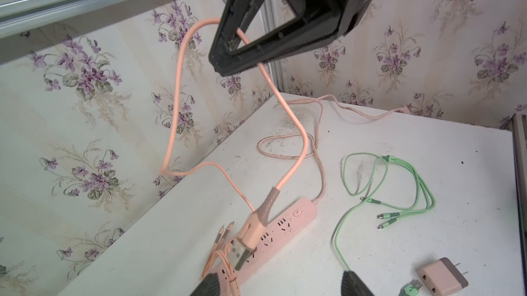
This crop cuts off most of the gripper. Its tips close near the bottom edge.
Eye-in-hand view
Project the fingertip-to-loose charger vector onto the approach axis: how long is it?
[A] 19.6 cm
[B] 29.7 cm
[C] 12.9 cm
[D] 45.0 cm
C
left shift needed to align gripper with the loose charger?
[A] Yes
[B] No
B
Vertically, in the gripper's view, how far is the loose charger from the jaws' center line?
[A] down by 18.4 cm
[B] up by 18.4 cm
A
